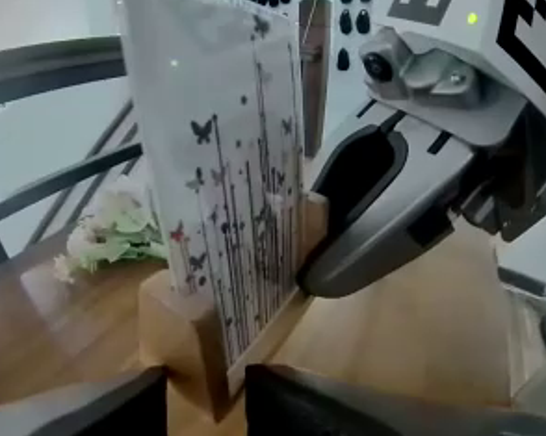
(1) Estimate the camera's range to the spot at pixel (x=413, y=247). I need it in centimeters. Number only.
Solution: 13.0
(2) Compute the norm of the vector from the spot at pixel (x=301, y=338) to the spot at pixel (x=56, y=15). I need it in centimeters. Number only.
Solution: 401.6
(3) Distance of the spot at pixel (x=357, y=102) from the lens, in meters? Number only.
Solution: 3.291
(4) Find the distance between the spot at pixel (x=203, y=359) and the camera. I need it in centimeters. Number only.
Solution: 10.1
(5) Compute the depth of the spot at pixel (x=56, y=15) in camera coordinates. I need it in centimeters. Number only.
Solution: 224.4
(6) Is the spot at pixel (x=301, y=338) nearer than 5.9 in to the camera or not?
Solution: No.
